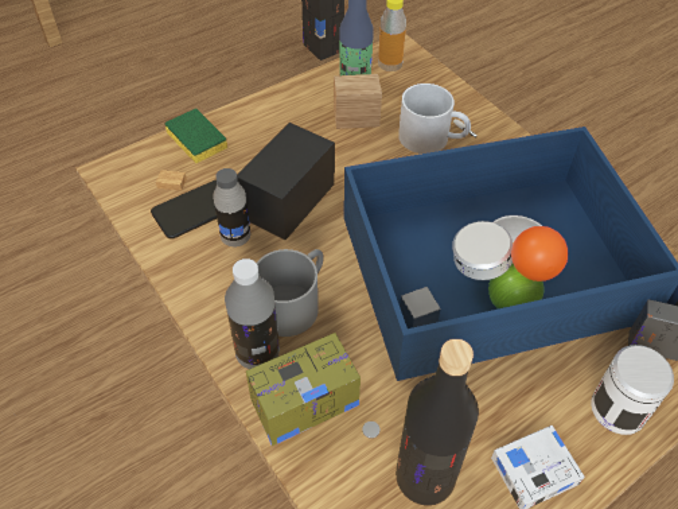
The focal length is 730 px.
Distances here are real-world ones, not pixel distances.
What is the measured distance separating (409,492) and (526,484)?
5.62 inches

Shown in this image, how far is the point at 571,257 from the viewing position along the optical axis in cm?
113.1

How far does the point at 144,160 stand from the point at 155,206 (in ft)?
0.388

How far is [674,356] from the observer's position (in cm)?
101.6

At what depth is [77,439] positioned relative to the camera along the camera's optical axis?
5.757 ft

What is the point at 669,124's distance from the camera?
8.010 ft

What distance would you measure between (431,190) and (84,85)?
1781 mm

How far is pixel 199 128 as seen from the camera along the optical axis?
1271 millimetres

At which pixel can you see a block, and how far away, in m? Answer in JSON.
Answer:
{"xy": [357, 101], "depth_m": 1.262}

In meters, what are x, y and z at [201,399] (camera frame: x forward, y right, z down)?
(1.817, -0.336, 0.352)

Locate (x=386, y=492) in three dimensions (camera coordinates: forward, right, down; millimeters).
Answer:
(913, 59, 292)

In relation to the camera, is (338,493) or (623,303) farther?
(623,303)

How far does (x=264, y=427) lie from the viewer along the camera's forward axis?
952 millimetres

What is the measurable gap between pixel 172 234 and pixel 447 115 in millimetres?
494

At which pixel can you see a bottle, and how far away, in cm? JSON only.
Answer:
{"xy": [355, 32], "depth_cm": 124.7}

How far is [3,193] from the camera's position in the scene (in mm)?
2223

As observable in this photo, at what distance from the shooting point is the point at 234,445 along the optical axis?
5.730ft

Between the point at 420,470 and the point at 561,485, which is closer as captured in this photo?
the point at 420,470

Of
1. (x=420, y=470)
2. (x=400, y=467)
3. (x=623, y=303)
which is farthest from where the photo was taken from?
(x=623, y=303)
